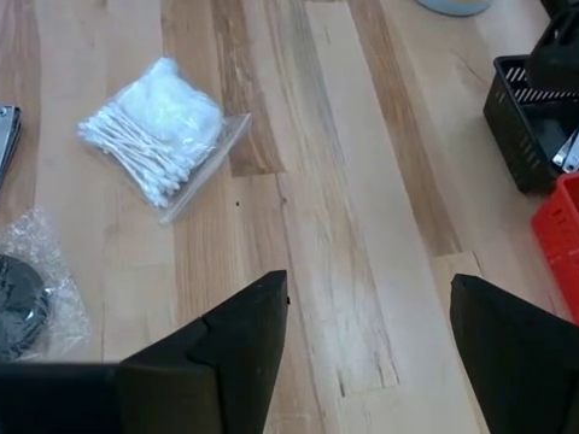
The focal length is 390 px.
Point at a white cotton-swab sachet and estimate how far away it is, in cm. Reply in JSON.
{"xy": [161, 128], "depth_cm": 27.7}
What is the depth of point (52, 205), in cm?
26.3
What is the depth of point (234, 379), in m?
0.067
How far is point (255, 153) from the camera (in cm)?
30.3
